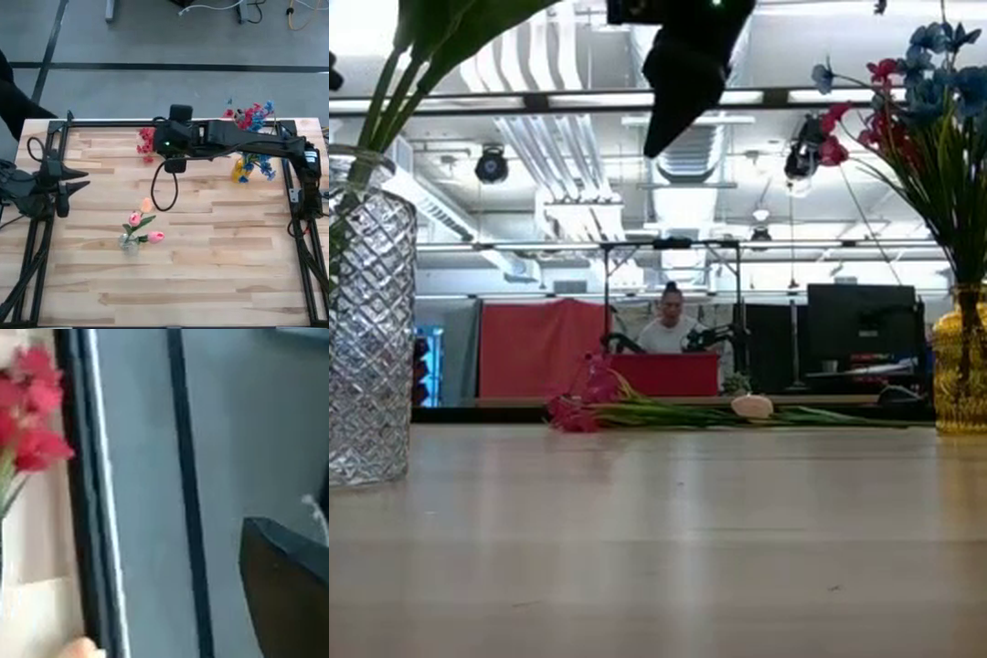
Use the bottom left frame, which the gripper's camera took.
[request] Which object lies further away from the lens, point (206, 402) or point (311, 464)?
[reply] point (311, 464)
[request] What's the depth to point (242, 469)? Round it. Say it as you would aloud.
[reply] two hundred one centimetres
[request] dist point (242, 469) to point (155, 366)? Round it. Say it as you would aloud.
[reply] forty-nine centimetres
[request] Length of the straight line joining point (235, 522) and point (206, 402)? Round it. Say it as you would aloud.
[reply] forty centimetres
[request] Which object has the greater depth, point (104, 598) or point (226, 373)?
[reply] point (226, 373)
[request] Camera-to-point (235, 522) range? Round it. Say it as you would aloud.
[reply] one hundred ninety-six centimetres
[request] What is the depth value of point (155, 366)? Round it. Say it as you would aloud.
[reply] one hundred seventy-three centimetres
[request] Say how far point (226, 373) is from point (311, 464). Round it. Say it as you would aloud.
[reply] fifty-six centimetres
